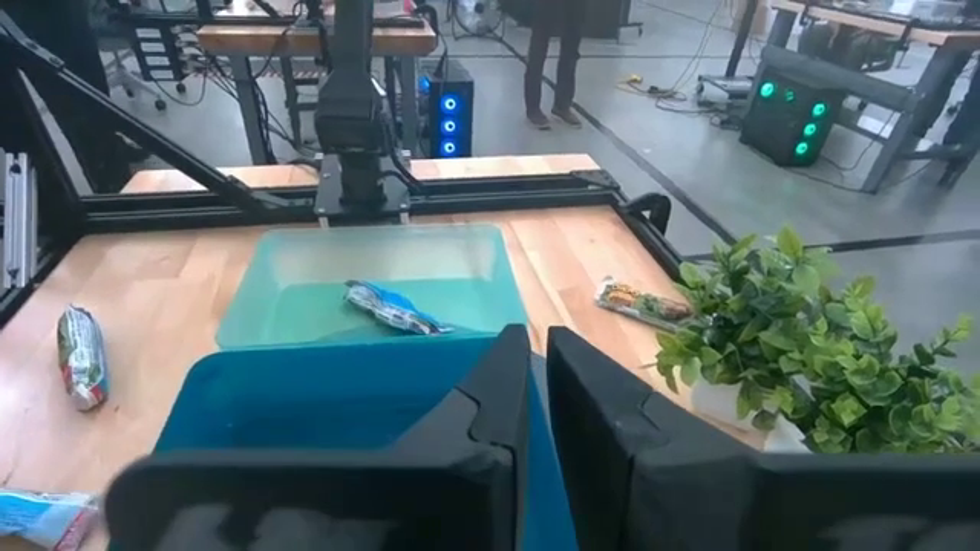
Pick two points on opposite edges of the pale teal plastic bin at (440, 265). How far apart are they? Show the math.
Real span ≈ 25.0 cm
Edges: (238, 289), (512, 276)
Span in pixels = √((512 − 238)² + (289 − 276)²) = 274 px
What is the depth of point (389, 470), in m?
0.03
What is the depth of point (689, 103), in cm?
418.6
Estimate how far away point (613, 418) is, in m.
0.07
